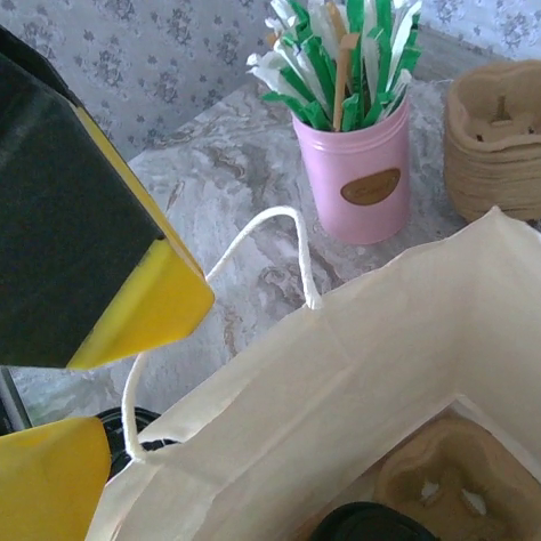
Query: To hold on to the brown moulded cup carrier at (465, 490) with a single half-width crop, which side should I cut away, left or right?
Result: left
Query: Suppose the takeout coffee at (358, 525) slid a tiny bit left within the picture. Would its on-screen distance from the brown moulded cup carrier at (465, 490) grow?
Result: yes
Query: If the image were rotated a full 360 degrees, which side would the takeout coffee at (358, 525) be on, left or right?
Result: right
